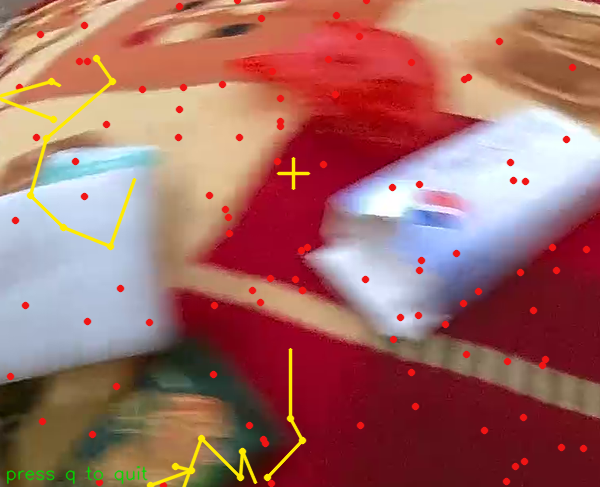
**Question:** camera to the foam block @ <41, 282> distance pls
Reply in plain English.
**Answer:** The z-distance from the camera to the foam block @ <41, 282> is 12.6 centimeters.

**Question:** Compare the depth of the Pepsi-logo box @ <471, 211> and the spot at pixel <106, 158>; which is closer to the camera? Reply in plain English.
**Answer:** For the Pepsi-logo box @ <471, 211> versus the spot at pixel <106, 158>, closer to the camera is the Pepsi-logo box @ <471, 211>.

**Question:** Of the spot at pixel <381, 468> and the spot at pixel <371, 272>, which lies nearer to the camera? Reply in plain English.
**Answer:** Between the spot at pixel <381, 468> and the spot at pixel <371, 272>, the one closer to the camera is the spot at pixel <381, 468>.

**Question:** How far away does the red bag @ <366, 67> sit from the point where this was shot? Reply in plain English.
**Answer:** As far as I can tell, the red bag @ <366, 67> is 17.6 centimeters from the camera.

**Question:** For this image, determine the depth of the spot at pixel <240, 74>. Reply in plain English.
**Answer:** The spot at pixel <240, 74> appears at a camera distance of 29.2 centimeters.

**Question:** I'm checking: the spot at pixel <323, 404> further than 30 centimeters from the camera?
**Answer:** no

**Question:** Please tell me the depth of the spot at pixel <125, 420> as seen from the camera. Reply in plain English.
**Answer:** In camera coordinates, the spot at pixel <125, 420> has a depth of 14.1 centimeters.

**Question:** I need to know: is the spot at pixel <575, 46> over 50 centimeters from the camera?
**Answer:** no

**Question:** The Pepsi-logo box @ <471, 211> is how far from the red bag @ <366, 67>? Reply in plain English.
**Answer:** Taking depth into account, the red bag @ <366, 67> and the Pepsi-logo box @ <471, 211> are 6.8 centimeters apart.

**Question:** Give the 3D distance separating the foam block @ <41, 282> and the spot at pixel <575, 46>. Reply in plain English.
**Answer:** In the real scene, the foam block @ <41, 282> and the spot at pixel <575, 46> are separated by 32.8 centimeters, point to point.

